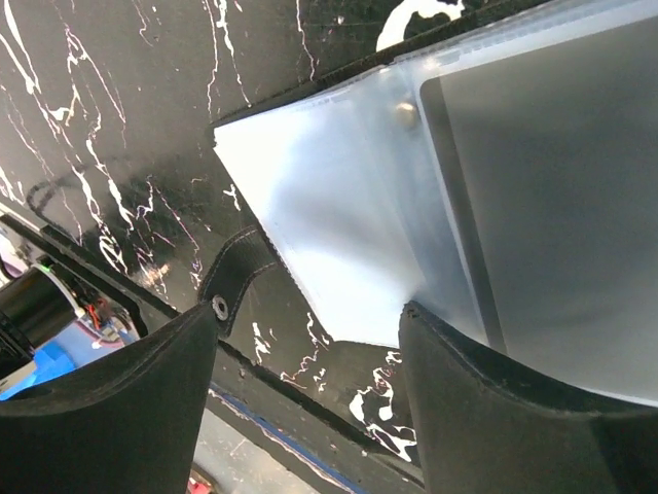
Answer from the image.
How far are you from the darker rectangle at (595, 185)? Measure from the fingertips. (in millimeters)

90 millimeters

